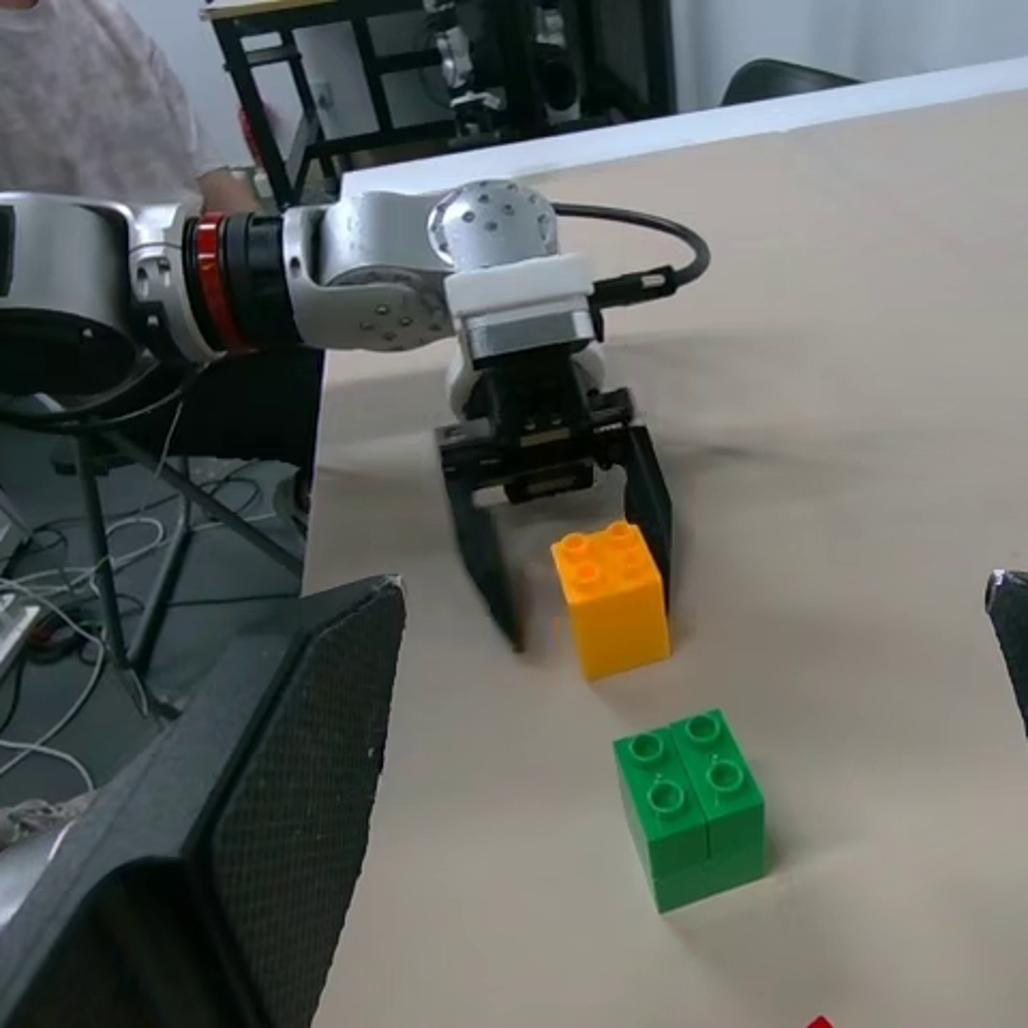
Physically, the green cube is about 4.5 cm in length.
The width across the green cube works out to 3.2 cm.
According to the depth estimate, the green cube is 20.0 cm from the camera.
